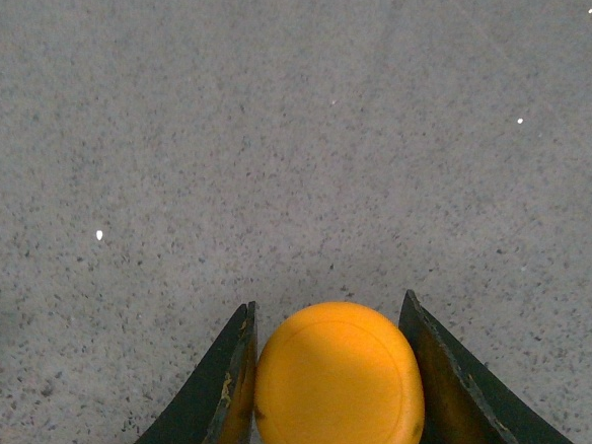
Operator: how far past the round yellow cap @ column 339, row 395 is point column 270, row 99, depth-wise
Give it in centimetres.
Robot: 21.0 cm
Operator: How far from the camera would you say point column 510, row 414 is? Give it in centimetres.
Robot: 6.6 cm
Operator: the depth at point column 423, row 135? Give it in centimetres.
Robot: 27.9 cm
